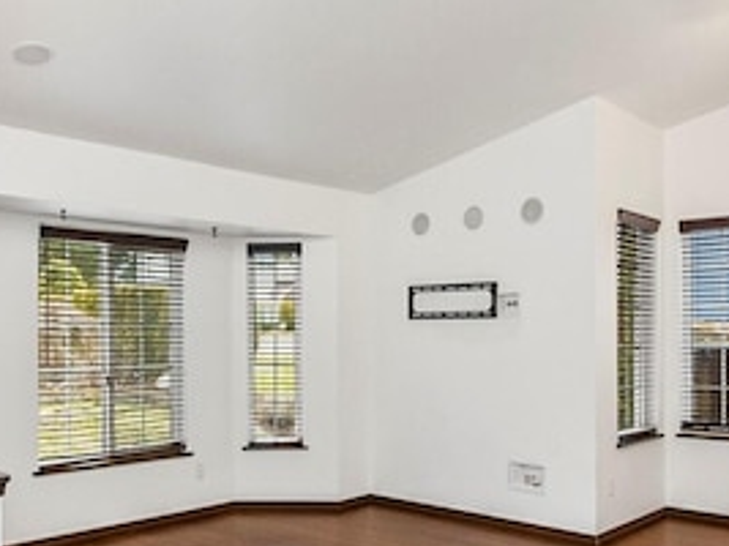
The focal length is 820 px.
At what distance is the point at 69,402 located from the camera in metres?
5.15

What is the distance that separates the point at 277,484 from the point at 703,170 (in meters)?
3.92

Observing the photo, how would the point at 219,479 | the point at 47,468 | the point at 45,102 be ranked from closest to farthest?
1. the point at 45,102
2. the point at 47,468
3. the point at 219,479

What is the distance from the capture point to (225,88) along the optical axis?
4.40 metres

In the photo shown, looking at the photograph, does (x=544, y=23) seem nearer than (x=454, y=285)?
Yes

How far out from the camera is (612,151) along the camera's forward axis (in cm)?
581

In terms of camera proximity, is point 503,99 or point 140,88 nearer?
point 140,88

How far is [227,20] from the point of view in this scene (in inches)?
146

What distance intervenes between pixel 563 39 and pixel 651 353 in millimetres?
2782

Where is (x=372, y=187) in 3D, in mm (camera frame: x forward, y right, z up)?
(6605, 25, 662)

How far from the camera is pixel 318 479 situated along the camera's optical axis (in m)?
6.28

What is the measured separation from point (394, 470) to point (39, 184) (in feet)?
11.6

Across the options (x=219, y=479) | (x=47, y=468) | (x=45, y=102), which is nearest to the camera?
(x=45, y=102)

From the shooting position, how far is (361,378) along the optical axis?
6583 millimetres

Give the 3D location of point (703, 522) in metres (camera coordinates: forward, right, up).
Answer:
(6.25, 2.42, -1.84)

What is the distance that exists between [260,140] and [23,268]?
5.59 feet

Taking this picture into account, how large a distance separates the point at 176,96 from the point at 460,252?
8.53ft

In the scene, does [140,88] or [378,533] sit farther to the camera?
[378,533]

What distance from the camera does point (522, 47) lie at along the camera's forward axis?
4646mm

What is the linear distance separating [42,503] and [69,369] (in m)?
0.88

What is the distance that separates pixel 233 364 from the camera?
6245mm

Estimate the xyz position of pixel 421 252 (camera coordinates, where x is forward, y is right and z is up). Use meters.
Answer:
(6.42, 0.40, 0.14)

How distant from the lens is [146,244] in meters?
5.67
